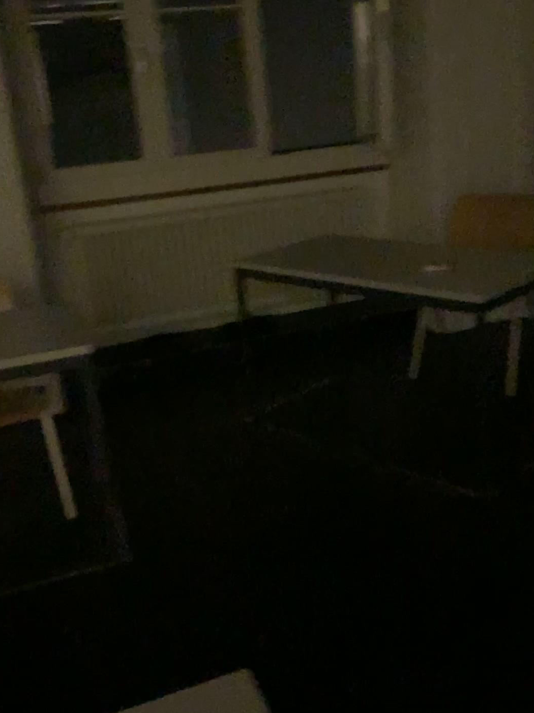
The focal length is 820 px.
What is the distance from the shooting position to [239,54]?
4266mm

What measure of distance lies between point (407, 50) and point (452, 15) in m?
0.29

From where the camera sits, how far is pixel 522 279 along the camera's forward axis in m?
2.86

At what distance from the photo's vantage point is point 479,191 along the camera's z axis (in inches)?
174

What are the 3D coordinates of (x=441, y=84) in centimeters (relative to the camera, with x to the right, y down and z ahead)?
(92, -143, 417)

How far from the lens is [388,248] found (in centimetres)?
338

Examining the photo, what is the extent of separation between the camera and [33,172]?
404 cm

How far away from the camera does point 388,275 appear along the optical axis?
2949 millimetres

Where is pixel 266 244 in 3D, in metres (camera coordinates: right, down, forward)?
(0.00, -0.61, 4.43)

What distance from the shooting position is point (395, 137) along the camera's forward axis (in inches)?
173

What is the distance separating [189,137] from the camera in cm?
433

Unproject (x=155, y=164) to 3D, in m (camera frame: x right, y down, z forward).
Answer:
(-0.59, -1.02, 4.30)

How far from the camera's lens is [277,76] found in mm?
4354
